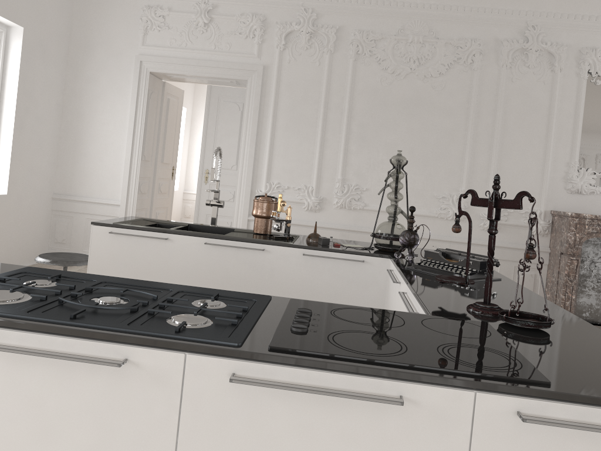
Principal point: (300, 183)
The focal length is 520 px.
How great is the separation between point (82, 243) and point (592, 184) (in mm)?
6002

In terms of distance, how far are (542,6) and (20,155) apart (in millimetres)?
6031

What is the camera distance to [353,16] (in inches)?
239

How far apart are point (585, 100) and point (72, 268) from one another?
619cm

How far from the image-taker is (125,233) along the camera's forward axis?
3270mm

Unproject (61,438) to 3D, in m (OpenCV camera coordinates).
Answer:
(-0.54, 0.58, 1.18)

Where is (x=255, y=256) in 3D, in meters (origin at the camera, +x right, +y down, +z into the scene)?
(-0.28, 0.45, 3.20)

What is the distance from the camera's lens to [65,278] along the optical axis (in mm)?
1655

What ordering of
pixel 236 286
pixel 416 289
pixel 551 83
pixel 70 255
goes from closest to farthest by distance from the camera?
pixel 416 289 → pixel 236 286 → pixel 70 255 → pixel 551 83

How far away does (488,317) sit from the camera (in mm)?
1723

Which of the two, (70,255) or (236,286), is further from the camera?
(70,255)

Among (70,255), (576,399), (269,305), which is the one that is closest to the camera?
(576,399)

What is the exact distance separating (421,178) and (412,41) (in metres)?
1.58

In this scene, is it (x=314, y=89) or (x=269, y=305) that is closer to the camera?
(x=269, y=305)

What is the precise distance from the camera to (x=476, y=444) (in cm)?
110

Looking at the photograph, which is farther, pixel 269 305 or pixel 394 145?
pixel 394 145

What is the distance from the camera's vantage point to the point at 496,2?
5908mm

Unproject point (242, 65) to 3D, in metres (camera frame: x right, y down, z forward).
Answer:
(-0.68, -1.40, 6.14)

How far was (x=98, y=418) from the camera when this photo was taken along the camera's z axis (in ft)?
3.83

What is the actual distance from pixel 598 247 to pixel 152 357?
6.09m

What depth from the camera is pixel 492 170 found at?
5917 millimetres

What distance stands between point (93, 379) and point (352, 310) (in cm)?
76

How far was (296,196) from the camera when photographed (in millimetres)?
6111
